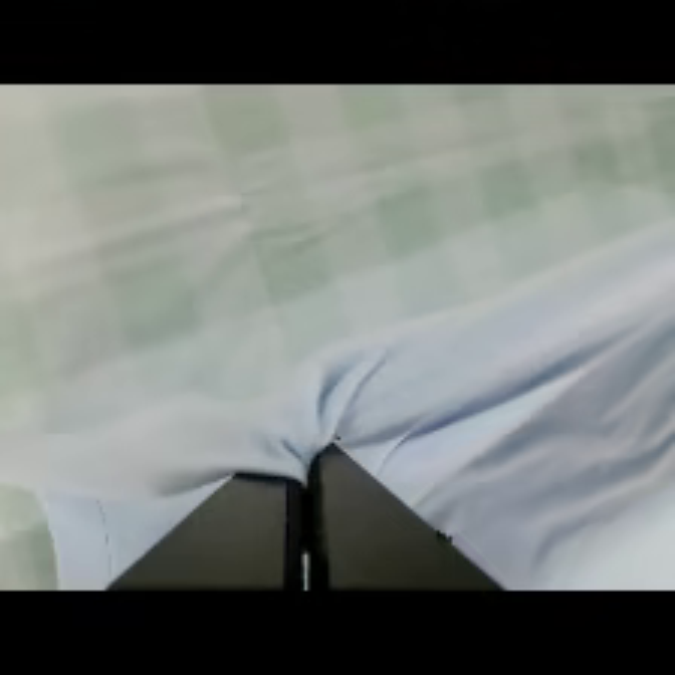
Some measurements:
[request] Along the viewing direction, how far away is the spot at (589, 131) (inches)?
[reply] 19.2 inches
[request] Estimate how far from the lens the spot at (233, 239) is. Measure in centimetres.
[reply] 37.5 centimetres
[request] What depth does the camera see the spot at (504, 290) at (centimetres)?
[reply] 44.7 centimetres
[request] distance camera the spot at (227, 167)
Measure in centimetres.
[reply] 37.7 centimetres
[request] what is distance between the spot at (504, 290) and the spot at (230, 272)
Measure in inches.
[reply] 7.0 inches
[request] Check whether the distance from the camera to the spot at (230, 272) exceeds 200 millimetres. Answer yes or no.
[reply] Yes
